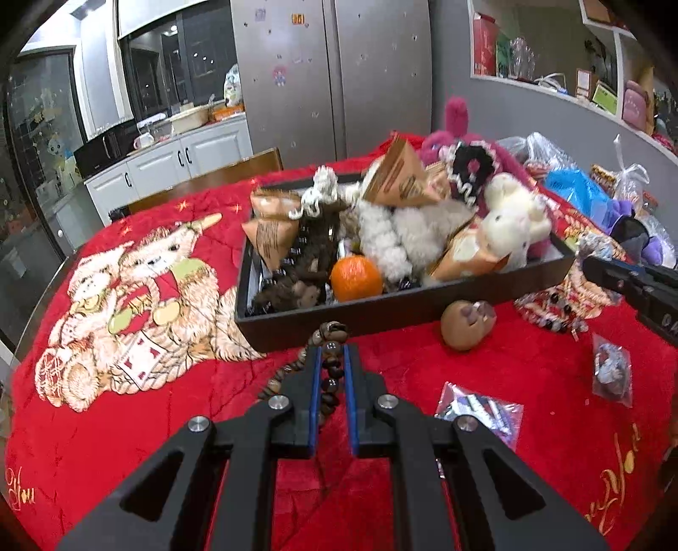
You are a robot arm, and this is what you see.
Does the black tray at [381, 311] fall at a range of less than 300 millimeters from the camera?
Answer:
Yes
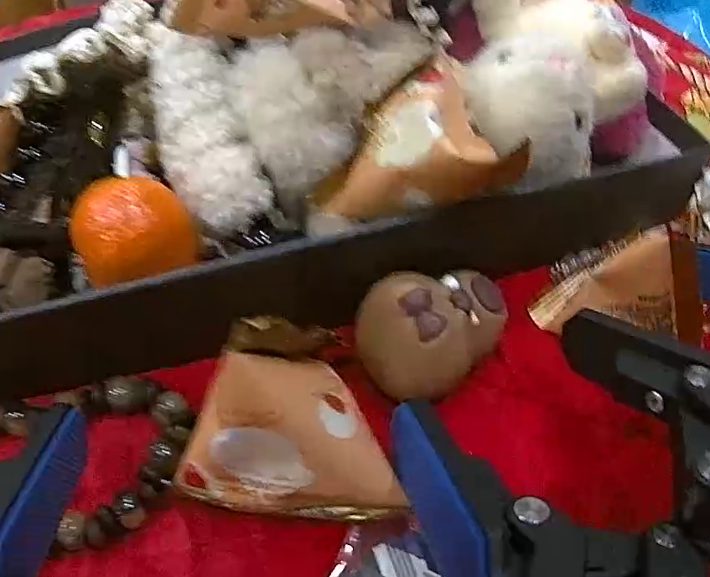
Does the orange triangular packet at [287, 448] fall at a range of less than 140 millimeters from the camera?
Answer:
Yes
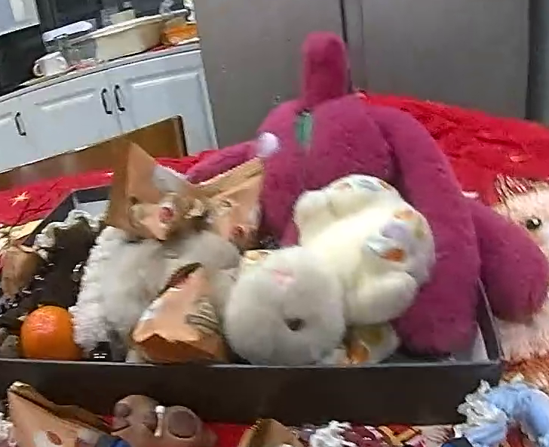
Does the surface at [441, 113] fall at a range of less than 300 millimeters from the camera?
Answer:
No
